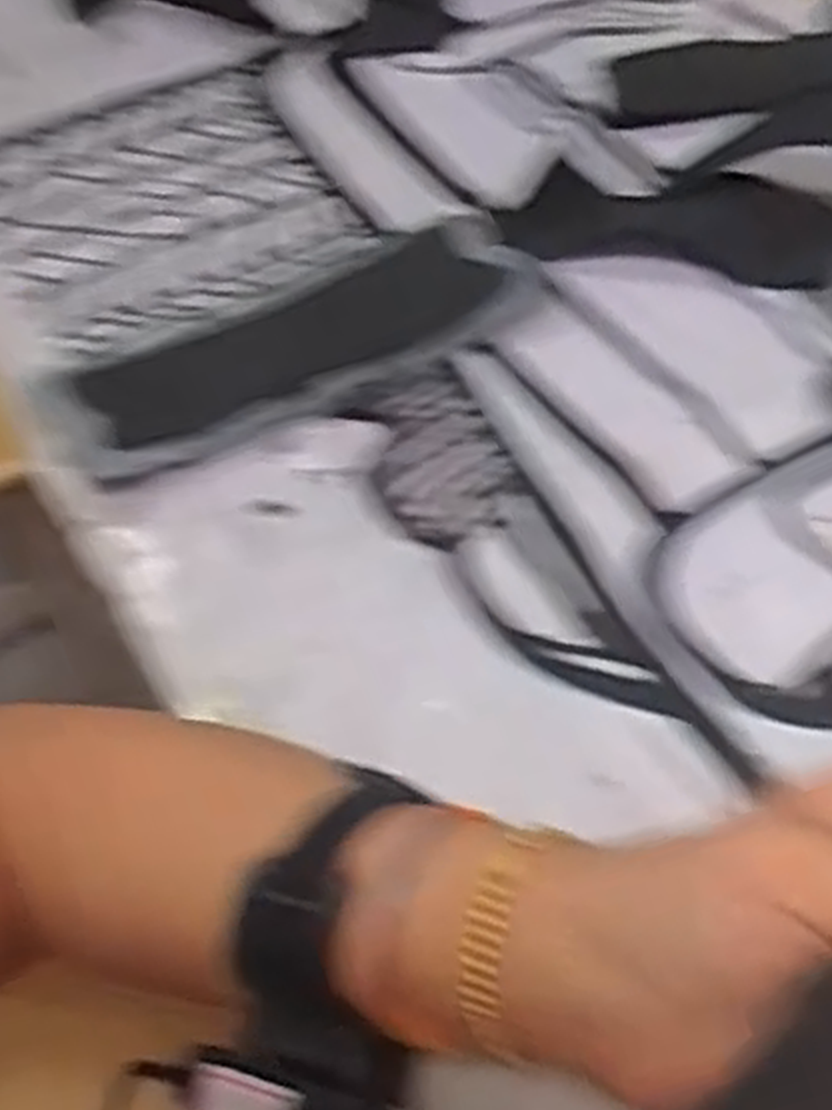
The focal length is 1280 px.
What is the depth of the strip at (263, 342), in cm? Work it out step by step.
Opposite edges: (102, 423), (505, 256)
Physical span ≈ 20.5 cm
Span in the image = sqrt((505 - 102)^2 + (423 - 256)^2) = 436 px
Distance from the camera = focal length * physical span / span in the image = 1280 * 20.5 / 436 = 60.2 cm
